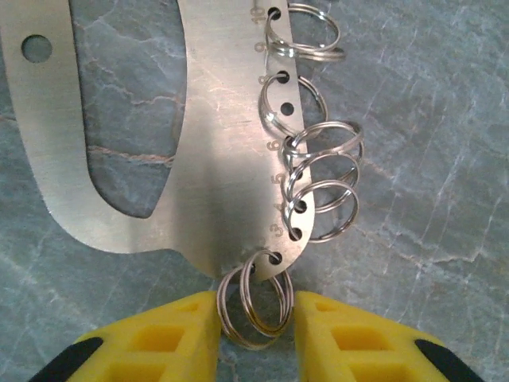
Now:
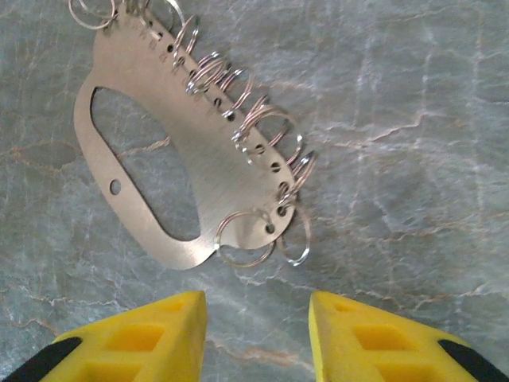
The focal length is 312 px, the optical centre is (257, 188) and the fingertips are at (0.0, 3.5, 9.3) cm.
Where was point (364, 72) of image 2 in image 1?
[446, 188]
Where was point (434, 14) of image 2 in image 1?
out of view
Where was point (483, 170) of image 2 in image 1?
[507, 319]
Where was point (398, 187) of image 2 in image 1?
[441, 316]
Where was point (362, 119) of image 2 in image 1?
[430, 236]
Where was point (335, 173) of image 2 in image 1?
[390, 284]
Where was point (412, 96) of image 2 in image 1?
[476, 231]
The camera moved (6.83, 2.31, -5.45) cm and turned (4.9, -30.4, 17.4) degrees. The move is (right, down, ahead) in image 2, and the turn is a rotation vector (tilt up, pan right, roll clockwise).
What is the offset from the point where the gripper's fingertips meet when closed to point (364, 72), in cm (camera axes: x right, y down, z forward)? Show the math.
Match in image 1: (446, 188)
Lens distortion: small
With the camera's turn undone = (446, 188) rotated by (-4.9, 30.4, -17.4) degrees = (811, 87)
Parallax in x = 811 - 364 = 447 px
Pixels from centre = 811 - 257 = 554 px
Depth = (focal length × move right - pixels from centre × move ahead) / parallax = (312 × 6.83 - 554 × (-5.45)) / 447 = (2130.96 - (-3019.3)) / 447 = 5150.26 / 447 = 11.5 cm
Right of the camera = (x - centre x) × depth / focal length = (364 - 257) × 11.5 / 312 = 3.9 cm
Down from the camera = (y - centre y) × depth / focal length = (72 - 188) × 11.5 / 312 = -4.3 cm
Offset = (right, down, depth) - fingertips = (3.9, -4.3, 11.5) - (0.0, 3.5, 9.3) = (3.9, -7.8, 2.2) cm
Between the fingers? no
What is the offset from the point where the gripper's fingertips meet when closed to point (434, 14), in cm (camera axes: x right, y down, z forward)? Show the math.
Match in image 1: out of view, so can't triangulate
Depth by eye ≈ 10.6 cm
Right of the camera = (x - centre x) × depth / focal length = (434 - 257) × 10.6 / 312 = 6.0 cm
Down from the camera = (y - centre y) × depth / focal length = (14 - 188) × 10.6 / 312 = -5.9 cm
Offset = (right, down, depth) - fingertips = (6.0, -5.9, 10.6) - (0.0, 3.5, 9.3) = (6.0, -9.4, 1.3) cm
Between the fingers? no
